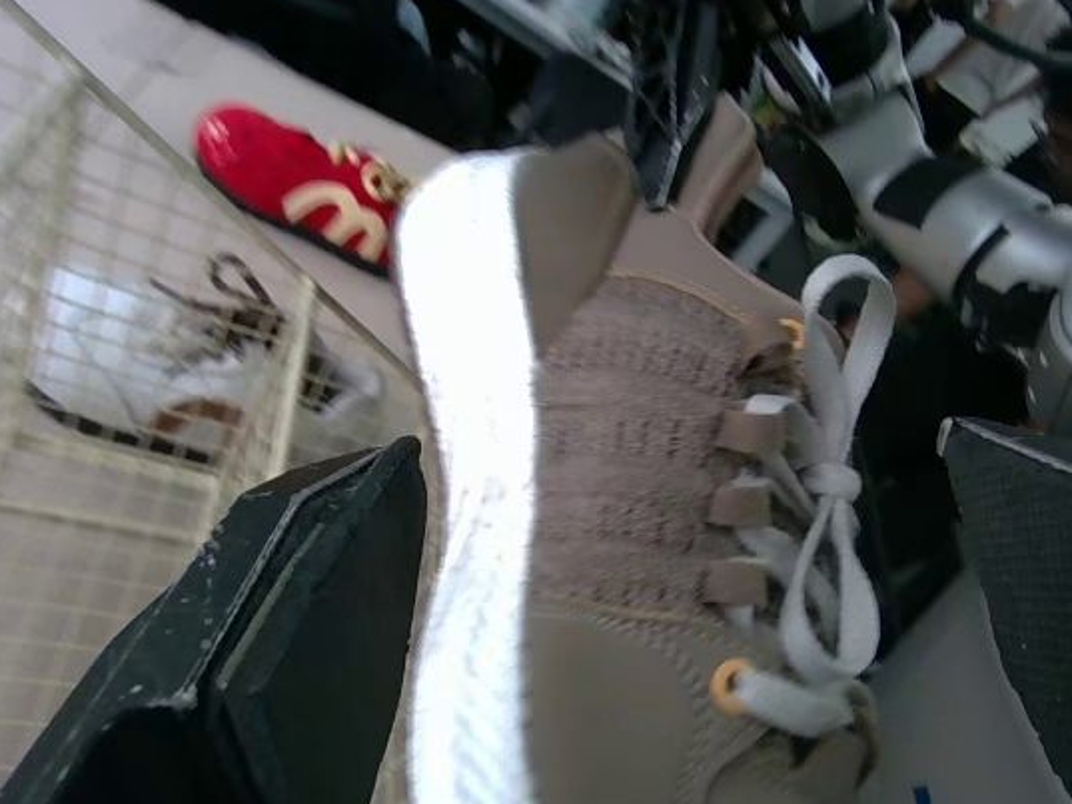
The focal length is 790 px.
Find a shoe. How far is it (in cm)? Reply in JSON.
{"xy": [338, 196], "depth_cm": 47.8}
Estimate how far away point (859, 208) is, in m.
0.371
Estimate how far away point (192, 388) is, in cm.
32.6
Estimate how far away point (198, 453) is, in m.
0.335
